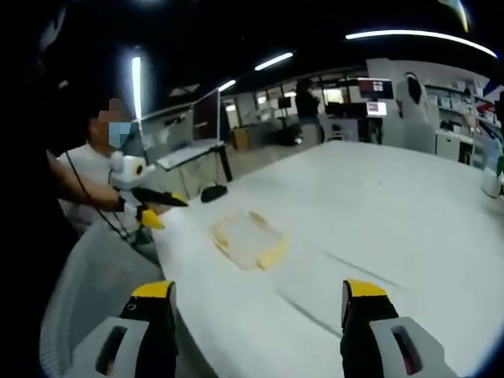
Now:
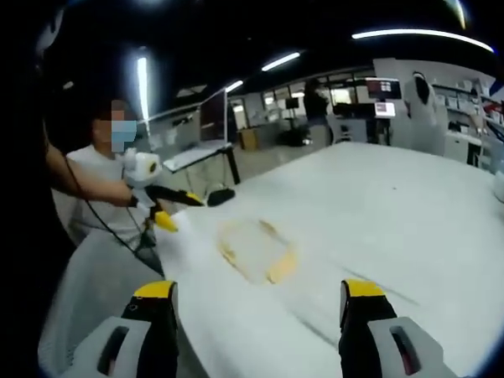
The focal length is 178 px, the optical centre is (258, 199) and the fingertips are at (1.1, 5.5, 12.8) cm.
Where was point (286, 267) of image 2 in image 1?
[277, 255]
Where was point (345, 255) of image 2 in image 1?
[333, 244]
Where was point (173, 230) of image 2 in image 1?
[160, 227]
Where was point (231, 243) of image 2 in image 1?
[225, 235]
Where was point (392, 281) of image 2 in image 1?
[380, 268]
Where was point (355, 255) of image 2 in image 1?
[343, 244]
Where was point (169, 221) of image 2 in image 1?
[157, 219]
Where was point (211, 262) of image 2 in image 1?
[206, 253]
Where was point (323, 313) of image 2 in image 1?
[313, 296]
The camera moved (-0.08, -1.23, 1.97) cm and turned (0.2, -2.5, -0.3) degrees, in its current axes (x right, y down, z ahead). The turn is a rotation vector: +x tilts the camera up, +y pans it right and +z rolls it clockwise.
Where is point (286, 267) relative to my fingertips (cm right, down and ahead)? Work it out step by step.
In image 1: (277, 255)
Lens distortion: too large to triangulate
Depth ≈ 27.7 cm
Right of the camera ≈ 4.7 cm
Down from the camera ≈ 11.3 cm
Offset = (right, down, depth) − fingertips = (4.7, 11.3, 27.7) − (1.1, 5.5, 12.8) = (3.6, 5.8, 14.9) cm
Between the fingers? no
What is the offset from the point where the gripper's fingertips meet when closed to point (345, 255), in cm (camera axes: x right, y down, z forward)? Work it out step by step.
In image 1: (333, 244)
Lens distortion: too large to triangulate
Depth ≈ 26.5 cm
Right of the camera ≈ 14.7 cm
Down from the camera ≈ 9.5 cm
Offset = (right, down, depth) − fingertips = (14.7, 9.5, 26.5) − (1.1, 5.5, 12.8) = (13.6, 4.0, 13.7) cm
Between the fingers? no
